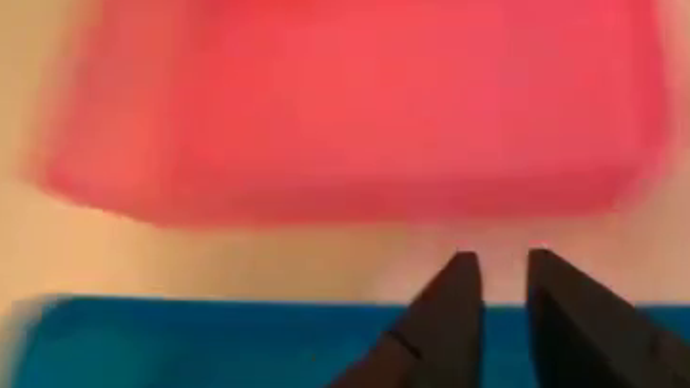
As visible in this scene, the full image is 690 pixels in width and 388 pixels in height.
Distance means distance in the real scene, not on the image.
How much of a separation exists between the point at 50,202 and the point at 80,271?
0.05m

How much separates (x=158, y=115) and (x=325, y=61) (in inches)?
3.67

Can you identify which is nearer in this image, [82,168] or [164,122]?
[82,168]

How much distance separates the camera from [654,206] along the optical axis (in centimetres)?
25.1

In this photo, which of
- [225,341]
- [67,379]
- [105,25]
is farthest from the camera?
[105,25]

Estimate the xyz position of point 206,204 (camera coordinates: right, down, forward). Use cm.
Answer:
(-5.9, 0.4, 28.1)

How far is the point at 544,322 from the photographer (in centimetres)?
9.0

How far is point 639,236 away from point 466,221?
0.247 feet

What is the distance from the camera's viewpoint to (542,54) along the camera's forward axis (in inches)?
11.53

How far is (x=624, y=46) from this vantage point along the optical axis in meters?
0.28

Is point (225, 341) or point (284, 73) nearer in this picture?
point (225, 341)

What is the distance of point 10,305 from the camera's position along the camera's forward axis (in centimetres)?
33.6

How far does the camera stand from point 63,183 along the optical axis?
272 millimetres

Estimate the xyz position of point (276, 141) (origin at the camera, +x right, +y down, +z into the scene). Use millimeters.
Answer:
(-33, -27, 323)

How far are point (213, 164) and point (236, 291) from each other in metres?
0.07

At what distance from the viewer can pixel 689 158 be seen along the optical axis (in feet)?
0.83

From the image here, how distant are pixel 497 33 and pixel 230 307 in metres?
0.19

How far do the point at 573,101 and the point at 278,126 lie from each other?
0.15 meters

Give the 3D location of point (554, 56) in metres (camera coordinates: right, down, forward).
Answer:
(0.104, -0.068, 0.291)

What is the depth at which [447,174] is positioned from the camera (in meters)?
0.29

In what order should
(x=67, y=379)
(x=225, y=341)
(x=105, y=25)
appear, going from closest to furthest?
(x=67, y=379), (x=225, y=341), (x=105, y=25)

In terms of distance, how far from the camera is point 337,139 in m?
0.31

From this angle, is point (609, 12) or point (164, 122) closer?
point (609, 12)
